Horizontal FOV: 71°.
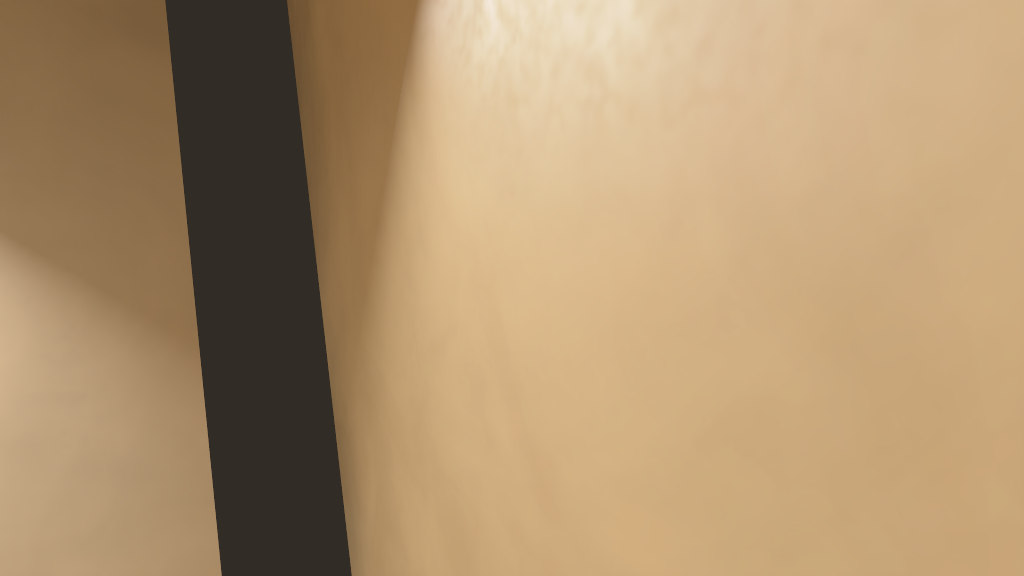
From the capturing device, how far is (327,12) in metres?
1.430

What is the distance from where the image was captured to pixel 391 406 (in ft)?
4.128

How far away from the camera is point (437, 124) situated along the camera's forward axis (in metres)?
0.951

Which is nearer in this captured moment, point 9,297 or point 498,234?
point 498,234

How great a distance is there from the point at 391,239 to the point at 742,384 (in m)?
0.787

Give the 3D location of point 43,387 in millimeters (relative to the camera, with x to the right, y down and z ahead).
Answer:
(-918, 195, 1401)

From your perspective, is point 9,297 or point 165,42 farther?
point 165,42

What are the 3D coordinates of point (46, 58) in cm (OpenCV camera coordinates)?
(-96.2, -47.4, 147.8)

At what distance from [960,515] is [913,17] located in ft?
0.828

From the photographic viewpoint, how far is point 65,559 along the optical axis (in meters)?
1.380

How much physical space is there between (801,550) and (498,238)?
0.467m

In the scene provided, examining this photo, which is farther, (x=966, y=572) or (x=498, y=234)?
(x=498, y=234)

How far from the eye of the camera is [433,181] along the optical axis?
98.2 centimetres

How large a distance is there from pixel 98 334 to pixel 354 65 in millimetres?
763

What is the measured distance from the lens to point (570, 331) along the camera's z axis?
0.688 m

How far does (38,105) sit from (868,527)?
1654 millimetres

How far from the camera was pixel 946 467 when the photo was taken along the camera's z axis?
1.198 ft

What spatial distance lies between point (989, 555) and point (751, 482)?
156 millimetres

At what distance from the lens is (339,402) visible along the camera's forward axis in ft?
5.360

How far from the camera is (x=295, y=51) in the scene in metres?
1.745

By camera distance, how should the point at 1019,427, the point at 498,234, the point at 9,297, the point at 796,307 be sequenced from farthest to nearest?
the point at 9,297
the point at 498,234
the point at 796,307
the point at 1019,427

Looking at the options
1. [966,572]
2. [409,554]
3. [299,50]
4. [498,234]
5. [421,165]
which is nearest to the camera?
[966,572]

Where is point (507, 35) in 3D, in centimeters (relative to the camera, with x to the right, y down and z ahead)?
(-0.5, -26.6, 75.3)
